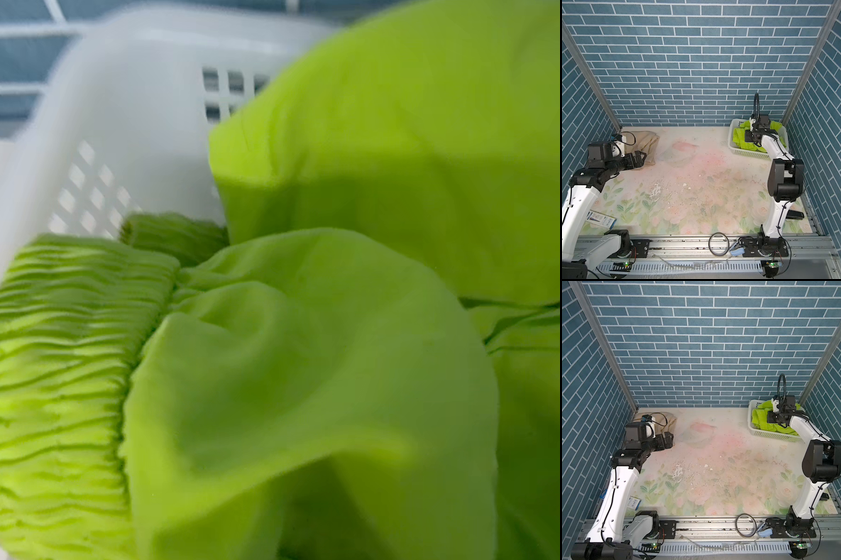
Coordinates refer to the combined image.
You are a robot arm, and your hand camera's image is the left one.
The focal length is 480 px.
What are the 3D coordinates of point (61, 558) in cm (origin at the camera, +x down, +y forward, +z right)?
(5.2, 8.6, -4.4)

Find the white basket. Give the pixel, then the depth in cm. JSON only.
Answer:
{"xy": [127, 95], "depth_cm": 20.3}

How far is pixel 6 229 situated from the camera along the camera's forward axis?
0.159 meters

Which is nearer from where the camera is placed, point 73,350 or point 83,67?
point 73,350

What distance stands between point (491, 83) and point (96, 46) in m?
0.142

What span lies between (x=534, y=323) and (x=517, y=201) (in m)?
0.056

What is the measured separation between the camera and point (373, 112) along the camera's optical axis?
0.588ft

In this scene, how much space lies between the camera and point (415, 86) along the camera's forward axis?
0.576 feet

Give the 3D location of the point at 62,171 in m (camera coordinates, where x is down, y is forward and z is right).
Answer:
(-0.037, 0.179, -0.082)

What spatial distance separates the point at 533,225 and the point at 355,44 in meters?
0.095

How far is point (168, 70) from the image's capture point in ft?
0.661

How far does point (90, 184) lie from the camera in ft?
0.634

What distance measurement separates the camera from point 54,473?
8.3 centimetres

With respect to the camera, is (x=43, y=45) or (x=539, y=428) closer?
(x=539, y=428)

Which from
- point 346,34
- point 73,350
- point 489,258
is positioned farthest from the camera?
point 489,258

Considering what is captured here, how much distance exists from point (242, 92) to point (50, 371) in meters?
0.146

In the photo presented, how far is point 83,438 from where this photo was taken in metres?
0.082

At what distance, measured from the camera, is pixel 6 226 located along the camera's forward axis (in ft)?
0.524

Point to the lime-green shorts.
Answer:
[422, 345]
